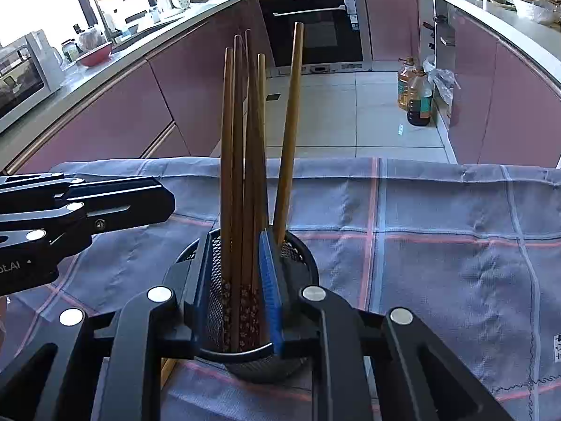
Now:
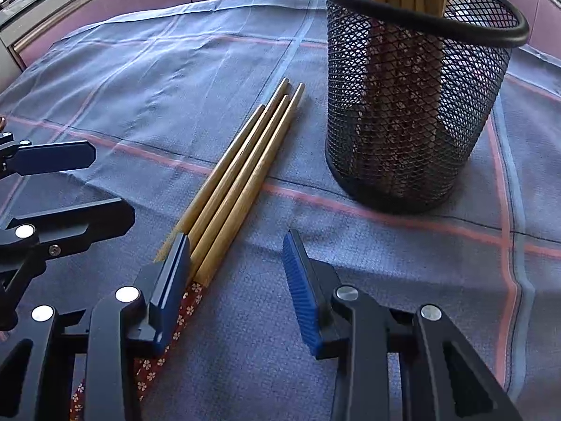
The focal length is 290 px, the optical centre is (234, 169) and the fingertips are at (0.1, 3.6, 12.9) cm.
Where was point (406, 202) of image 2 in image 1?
[265, 376]
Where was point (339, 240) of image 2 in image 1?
[217, 397]
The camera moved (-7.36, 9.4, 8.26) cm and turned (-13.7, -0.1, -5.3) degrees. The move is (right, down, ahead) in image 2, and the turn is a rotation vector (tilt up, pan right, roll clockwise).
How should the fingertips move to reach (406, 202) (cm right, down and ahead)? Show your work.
In image 1: (265, 376)
Lens distortion: too large to triangulate
Estimated depth ≈ 11.7 cm
Right of the camera ≈ 8.0 cm
Down from the camera ≈ 1.5 cm
Offset = (right, down, depth) - fingertips = (8.0, 1.5, 11.7) - (0.1, 3.6, 12.9) = (7.9, -2.1, -1.2) cm
Between the fingers? no
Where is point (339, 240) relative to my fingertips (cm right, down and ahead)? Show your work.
In image 1: (217, 397)
Lens distortion: too large to triangulate
Estimated depth ≈ 12.2 cm
Right of the camera ≈ 4.7 cm
Down from the camera ≈ 3.2 cm
Offset = (right, down, depth) - fingertips = (4.7, 3.2, 12.2) - (0.1, 3.6, 12.9) = (4.6, -0.4, -0.7) cm
Between the fingers? maybe
